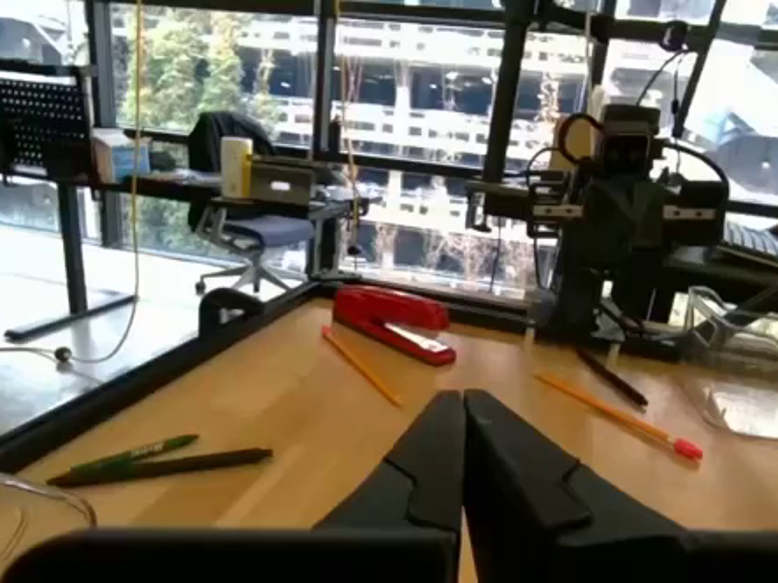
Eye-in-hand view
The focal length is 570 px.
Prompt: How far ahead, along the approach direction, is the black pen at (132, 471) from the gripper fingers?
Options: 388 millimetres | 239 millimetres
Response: 239 millimetres

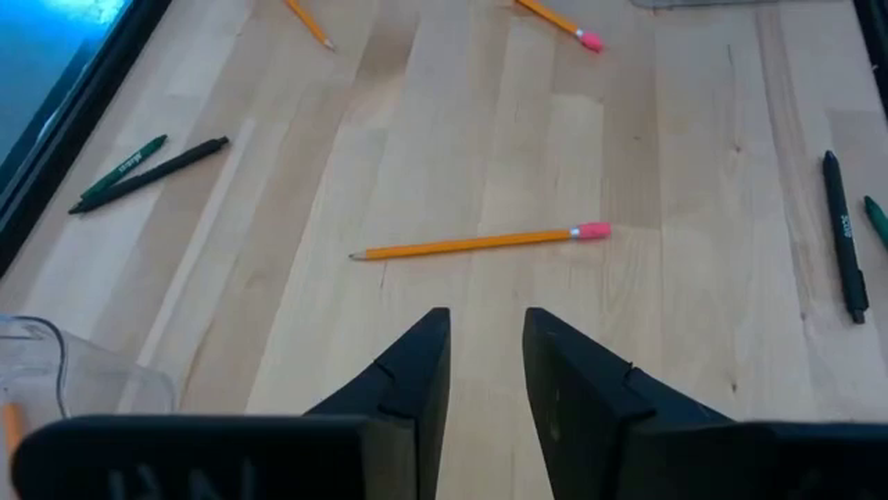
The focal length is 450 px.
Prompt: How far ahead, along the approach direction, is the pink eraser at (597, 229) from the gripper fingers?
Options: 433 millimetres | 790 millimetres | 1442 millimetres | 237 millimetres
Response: 237 millimetres

